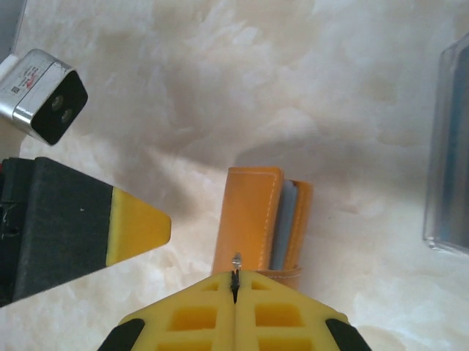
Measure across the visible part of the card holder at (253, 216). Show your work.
True span ~ 5.1 cm
Opposite edges: (221, 216), (305, 230)
Span in the image = sqrt((305 - 221)**2 + (230 - 216)**2) = 85 px
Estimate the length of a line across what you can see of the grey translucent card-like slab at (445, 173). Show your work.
True span ~ 10.6 cm
Opposite edges: (445, 49), (445, 250)
Span in the image = 250 - 49 = 201 px
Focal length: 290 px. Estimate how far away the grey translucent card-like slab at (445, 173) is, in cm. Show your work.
Distance = focal length * true span / span in the image = 290 * 10.6 / 201 = 15.3 cm
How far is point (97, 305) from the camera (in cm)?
26.8
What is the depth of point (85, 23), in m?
0.32
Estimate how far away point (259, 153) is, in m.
0.20
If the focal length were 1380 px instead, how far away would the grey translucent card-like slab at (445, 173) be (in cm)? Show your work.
Distance = focal length * true span / span in the image = 1380 * 10.6 / 201 = 72.8 cm
